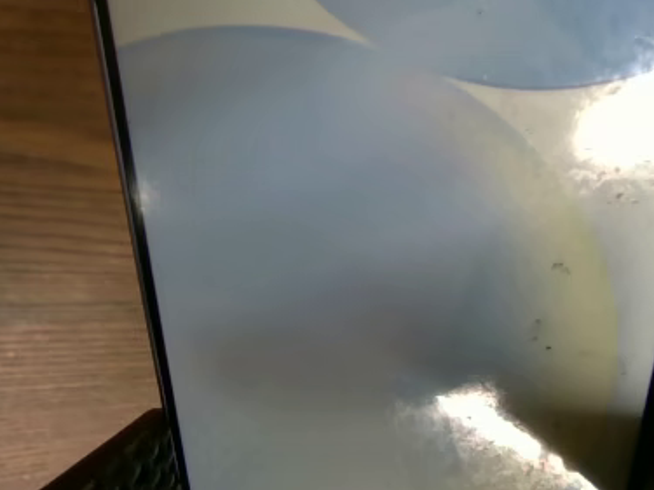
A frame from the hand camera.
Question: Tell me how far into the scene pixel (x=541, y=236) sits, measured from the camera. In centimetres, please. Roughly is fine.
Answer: The camera is 8 centimetres from pixel (x=541, y=236).

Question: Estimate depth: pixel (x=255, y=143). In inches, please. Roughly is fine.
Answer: Pixel (x=255, y=143) sits about 3 inches away.

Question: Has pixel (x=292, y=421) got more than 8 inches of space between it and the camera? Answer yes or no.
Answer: No.

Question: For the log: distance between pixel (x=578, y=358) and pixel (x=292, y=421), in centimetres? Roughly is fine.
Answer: roughly 5 centimetres

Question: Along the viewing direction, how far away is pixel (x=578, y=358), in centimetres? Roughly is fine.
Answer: Roughly 8 centimetres.

